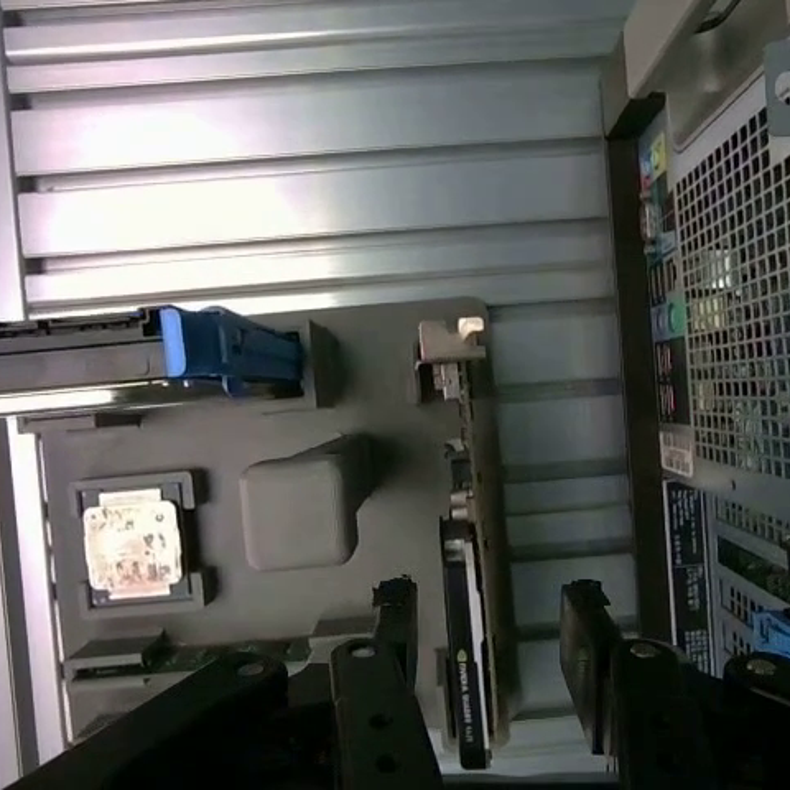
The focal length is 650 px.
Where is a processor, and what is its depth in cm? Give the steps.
Pixel: (132, 547)
Edges: (128, 492), (137, 599)
Apparent size = sqrt((137 - 128)**2 + (599 - 492)**2) = 107 px
True size ~ 4.9 cm
Distance = focal length * true size / apparent size = 650 * 4.9 / 107 = 29.8 cm
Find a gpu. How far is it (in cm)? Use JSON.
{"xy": [469, 609], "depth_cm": 23.9}
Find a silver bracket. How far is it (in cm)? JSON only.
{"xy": [451, 338], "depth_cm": 19.3}
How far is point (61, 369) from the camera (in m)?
0.162
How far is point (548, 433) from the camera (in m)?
0.322
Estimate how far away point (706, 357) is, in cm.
24.6
